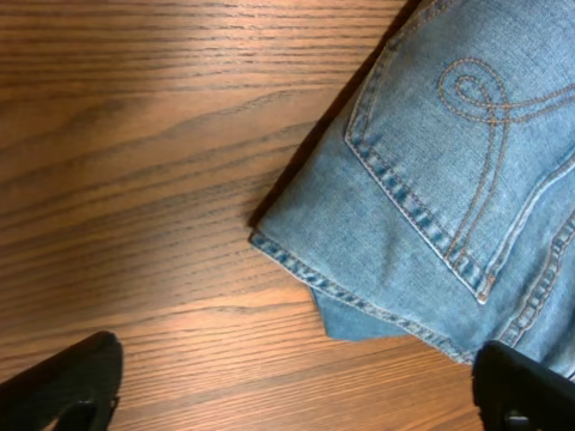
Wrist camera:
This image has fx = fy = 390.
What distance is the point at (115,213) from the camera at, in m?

0.204 m

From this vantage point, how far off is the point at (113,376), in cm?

9.5 cm

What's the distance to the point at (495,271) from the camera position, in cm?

21.6 cm

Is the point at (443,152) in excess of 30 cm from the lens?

no

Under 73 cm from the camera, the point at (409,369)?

yes

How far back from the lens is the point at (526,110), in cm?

18.0 cm

